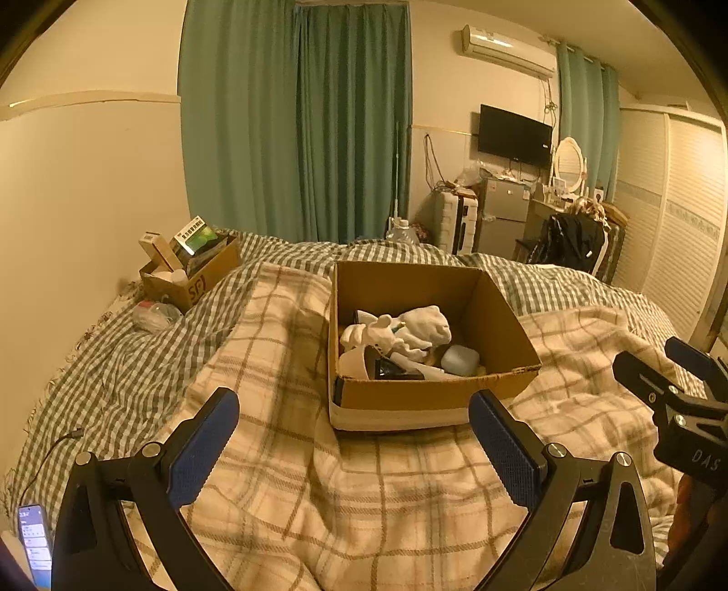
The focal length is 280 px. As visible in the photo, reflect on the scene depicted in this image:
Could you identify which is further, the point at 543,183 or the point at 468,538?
the point at 543,183

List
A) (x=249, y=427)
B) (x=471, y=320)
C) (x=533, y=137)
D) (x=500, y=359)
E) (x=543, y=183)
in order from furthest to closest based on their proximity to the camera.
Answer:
1. (x=543, y=183)
2. (x=533, y=137)
3. (x=471, y=320)
4. (x=500, y=359)
5. (x=249, y=427)

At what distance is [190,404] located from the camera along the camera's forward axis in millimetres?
240

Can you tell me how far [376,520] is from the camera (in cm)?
18.7

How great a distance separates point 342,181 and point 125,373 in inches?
88.74

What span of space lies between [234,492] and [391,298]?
30.8cm

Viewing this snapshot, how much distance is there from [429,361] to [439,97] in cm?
234.0

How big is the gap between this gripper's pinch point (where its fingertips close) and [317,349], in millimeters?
223

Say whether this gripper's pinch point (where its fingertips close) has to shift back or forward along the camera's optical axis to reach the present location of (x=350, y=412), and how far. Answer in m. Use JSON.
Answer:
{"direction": "forward", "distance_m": 0.112}

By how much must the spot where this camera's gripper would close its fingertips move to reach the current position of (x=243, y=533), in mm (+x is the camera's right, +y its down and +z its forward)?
(-83, 134, 19)

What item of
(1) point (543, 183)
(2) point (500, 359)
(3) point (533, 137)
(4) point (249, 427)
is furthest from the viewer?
(1) point (543, 183)

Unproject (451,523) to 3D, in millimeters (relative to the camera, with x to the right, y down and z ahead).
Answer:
(79, 171, 168)

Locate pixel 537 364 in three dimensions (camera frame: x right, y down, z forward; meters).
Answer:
(0.188, 0.055, 0.238)

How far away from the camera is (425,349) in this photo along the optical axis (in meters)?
0.352

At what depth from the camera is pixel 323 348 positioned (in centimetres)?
35.2

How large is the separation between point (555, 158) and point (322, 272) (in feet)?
8.400

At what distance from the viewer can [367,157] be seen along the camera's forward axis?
6.808 feet

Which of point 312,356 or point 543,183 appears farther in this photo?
point 543,183

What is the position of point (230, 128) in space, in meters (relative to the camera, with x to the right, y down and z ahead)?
(-0.547, -0.810, 0.959)

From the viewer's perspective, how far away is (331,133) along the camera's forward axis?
198.6 cm

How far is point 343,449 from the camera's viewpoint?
0.268 m

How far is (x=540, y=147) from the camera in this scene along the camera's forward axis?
5.609 feet

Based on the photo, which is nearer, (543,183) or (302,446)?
(302,446)

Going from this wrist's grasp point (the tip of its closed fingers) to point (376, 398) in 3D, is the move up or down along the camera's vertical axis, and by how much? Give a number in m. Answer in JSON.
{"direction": "down", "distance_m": 0.040}

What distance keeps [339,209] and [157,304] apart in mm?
2126

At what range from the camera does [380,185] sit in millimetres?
2232

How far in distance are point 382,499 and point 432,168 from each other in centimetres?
237.6
